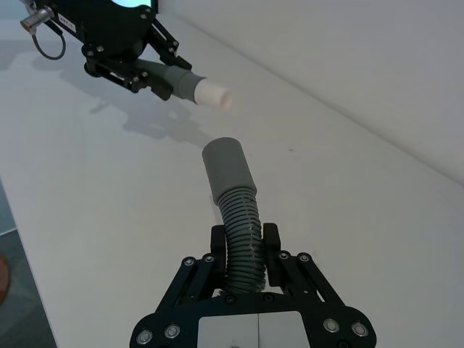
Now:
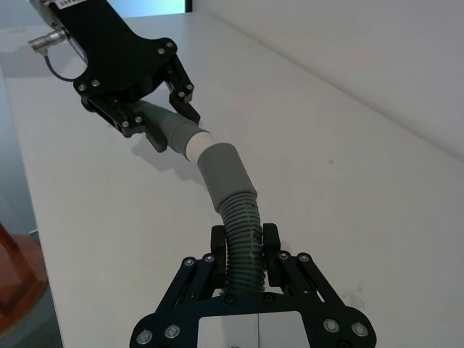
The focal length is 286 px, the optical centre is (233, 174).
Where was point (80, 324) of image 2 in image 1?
[64, 291]
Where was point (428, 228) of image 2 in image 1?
[374, 200]
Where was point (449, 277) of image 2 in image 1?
[389, 238]
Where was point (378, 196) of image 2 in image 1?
[333, 176]
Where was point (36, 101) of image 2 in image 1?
[2, 90]
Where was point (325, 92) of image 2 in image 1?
[286, 88]
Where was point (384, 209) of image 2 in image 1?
[338, 186]
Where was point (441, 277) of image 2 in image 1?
[383, 238]
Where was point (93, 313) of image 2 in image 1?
[76, 281]
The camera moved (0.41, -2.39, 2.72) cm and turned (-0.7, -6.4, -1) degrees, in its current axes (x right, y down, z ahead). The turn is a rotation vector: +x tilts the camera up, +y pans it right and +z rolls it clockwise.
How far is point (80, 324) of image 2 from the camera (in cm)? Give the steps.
Match in image 1: (64, 291)
Lens distortion: small
Without the rotation = (64, 291) rotated by (0.7, 6.4, 1) degrees = (103, 278)
Shift in y = 278 − 324 = -46 px
Pixels from centre = 278 − 174 = 104 px
Depth = (focal length × move down − pixels from centre × move ahead) / shift = (286 × (-2.39) − 104 × 2.72) / (-46) = (-683.54 − 282.88) / (-46) = -966.42 / (-46) = 21.0 cm
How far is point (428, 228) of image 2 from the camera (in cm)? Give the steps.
Match in image 1: (374, 200)
Lens distortion: small
Without the rotation = (374, 200) rotated by (0.7, 6.4, 1) degrees = (416, 201)
Shift in y = 201 − 228 = -27 px
Pixels from centre = 201 − 174 = 27 px
Depth = (focal length × move down − pixels from centre × move ahead) / shift = (286 × (-2.39) − 27 × 2.72) / (-27) = (-683.54 − 73.44) / (-27) = -756.98 / (-27) = 28.0 cm
